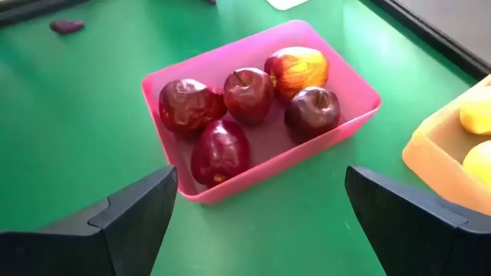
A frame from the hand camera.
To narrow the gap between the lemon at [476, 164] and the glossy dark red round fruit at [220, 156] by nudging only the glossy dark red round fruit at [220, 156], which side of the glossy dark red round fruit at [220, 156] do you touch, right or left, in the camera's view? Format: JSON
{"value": "left"}
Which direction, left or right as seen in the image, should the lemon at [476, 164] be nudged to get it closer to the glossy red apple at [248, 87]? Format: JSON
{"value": "left"}
